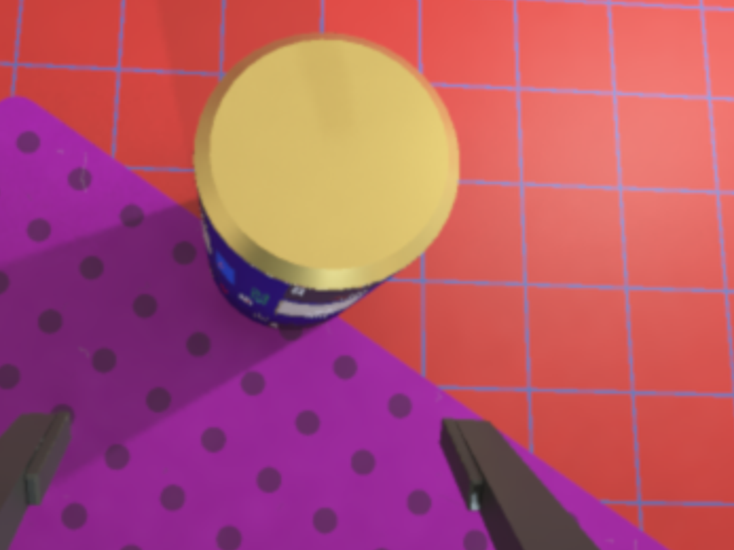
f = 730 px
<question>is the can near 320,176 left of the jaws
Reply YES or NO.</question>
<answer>NO</answer>
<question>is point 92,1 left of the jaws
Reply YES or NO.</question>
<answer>YES</answer>
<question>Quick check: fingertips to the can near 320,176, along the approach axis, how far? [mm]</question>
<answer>~63 mm</answer>
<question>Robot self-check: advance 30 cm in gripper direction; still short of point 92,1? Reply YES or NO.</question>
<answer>NO</answer>
